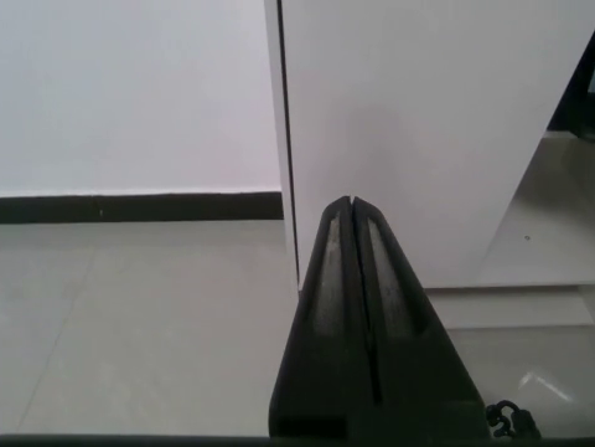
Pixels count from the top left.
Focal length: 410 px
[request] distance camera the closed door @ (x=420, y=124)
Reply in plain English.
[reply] 308mm.
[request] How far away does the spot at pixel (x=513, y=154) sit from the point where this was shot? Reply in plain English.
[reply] Around 328mm.
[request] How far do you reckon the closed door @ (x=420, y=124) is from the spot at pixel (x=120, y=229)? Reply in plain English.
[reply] I get 553mm.
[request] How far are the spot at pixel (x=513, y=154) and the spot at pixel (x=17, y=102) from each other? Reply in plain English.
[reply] About 605mm.
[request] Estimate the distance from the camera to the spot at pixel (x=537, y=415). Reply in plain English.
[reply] I'd estimate 485mm.
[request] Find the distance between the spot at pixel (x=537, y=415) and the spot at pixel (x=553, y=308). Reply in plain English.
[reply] 159mm
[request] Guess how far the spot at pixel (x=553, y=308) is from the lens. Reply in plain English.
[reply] 565mm.
